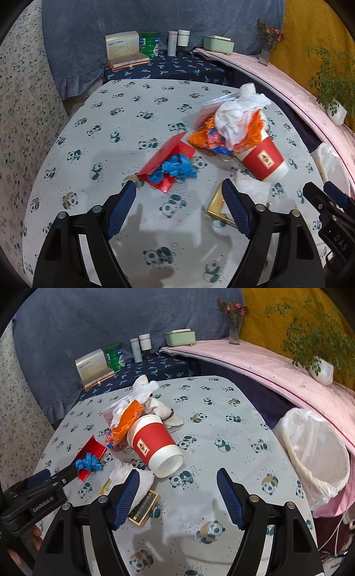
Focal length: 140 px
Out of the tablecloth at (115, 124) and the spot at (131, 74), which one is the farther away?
spot at (131, 74)
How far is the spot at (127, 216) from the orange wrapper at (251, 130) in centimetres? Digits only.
20.3
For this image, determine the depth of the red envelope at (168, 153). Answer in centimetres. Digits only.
18.2
